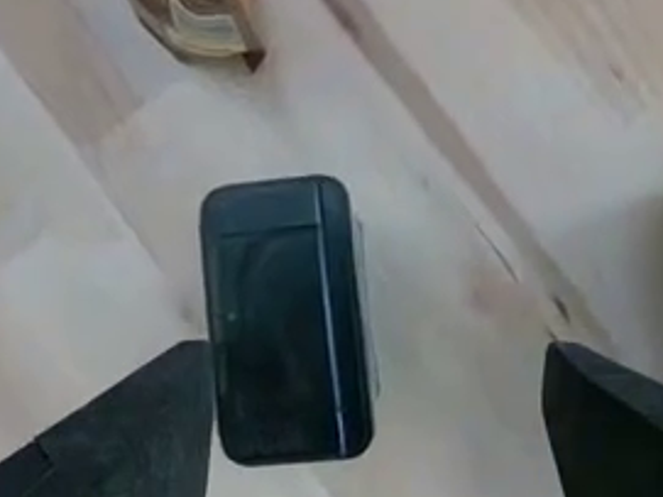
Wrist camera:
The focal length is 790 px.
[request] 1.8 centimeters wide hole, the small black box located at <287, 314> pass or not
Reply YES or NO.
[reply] NO
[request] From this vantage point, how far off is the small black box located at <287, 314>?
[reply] 15.8 centimeters
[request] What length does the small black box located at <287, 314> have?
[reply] 5.7 centimeters
